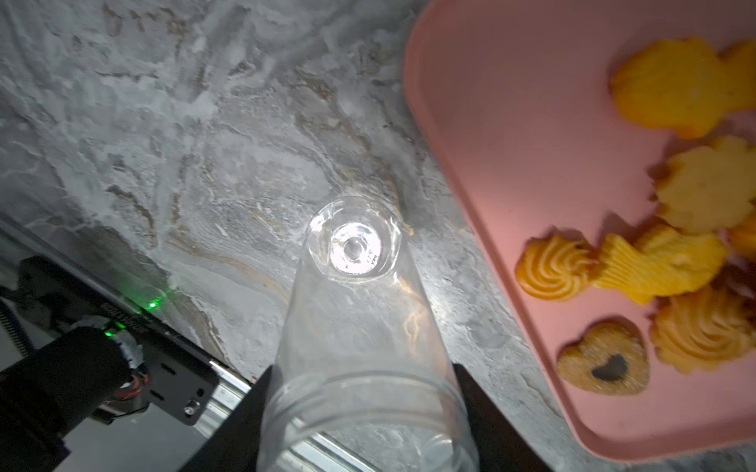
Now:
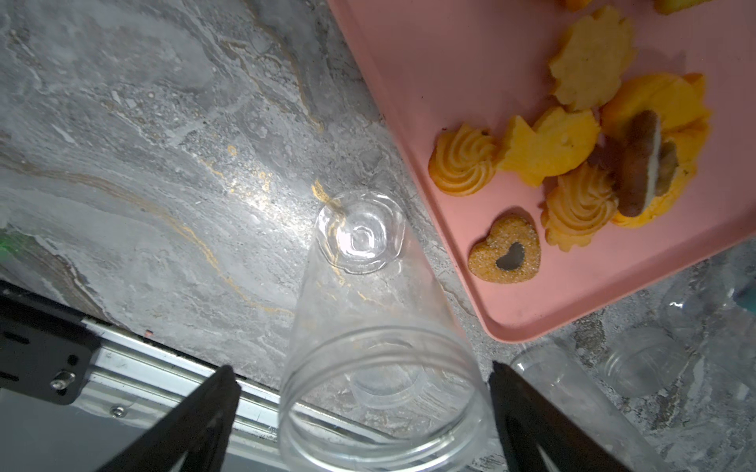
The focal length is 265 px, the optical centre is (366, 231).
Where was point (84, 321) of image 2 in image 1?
[211, 362]
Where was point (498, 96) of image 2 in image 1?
[593, 210]
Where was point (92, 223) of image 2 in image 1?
[229, 291]
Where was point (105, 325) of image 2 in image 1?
[224, 368]
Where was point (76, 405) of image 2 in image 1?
[195, 426]
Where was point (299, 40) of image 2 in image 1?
[400, 166]
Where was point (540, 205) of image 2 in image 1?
[649, 317]
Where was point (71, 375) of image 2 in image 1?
[197, 404]
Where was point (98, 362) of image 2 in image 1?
[215, 395]
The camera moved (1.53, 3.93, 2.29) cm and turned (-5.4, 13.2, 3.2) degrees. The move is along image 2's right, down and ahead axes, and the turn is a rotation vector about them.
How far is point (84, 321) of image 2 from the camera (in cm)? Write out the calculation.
Match in image 1: (211, 362)
Lens distortion: small, but non-square pixels can throw off triangulation
Estimated depth ~ 19.2 cm
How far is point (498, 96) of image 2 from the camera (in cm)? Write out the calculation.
Match in image 1: (593, 210)
Lens distortion: small, but non-square pixels can throw off triangulation
Estimated depth ~ 15.0 cm
